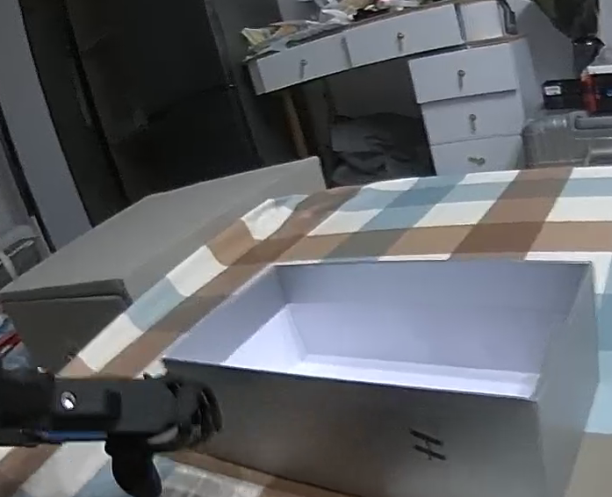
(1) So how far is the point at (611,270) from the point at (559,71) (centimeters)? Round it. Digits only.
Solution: 177
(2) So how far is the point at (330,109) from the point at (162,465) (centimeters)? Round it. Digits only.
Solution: 216
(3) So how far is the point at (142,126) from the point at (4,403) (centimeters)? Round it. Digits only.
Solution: 244
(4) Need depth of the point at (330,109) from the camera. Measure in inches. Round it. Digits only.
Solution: 91
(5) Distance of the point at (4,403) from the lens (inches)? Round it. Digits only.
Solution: 6
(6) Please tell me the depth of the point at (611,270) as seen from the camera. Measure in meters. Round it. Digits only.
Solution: 0.32
